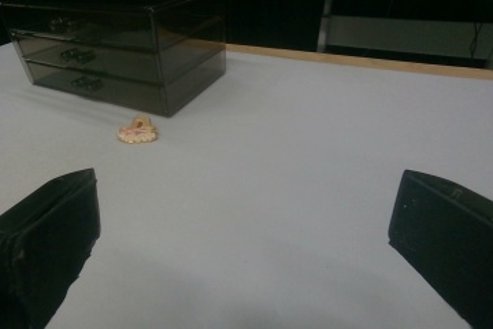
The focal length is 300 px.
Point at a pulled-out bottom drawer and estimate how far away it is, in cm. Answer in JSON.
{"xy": [159, 99], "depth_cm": 30.3}
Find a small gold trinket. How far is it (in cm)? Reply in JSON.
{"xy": [140, 133], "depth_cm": 28.2}
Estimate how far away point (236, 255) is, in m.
0.18
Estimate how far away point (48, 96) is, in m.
0.37
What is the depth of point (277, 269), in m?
0.17
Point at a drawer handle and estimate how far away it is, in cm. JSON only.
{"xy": [89, 84], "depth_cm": 34.3}
